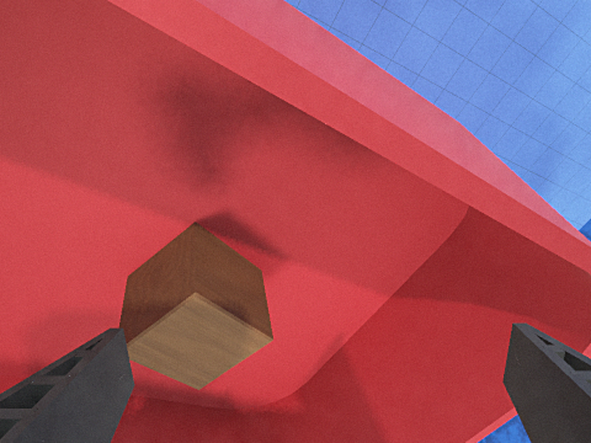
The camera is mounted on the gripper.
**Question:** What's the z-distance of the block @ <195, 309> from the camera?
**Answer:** It's roughly 15.2 cm from the lens.

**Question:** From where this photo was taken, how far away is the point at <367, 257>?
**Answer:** Looks like 21.2 cm.

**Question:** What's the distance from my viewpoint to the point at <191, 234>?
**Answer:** Roughly 17.5 cm from the viewpoint.

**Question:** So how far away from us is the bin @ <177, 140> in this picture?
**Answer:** Looks like 15.8 cm.

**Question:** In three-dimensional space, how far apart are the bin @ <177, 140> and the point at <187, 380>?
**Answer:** Around 9.5 cm, point to point.

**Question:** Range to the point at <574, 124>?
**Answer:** Depth: 18.9 cm.

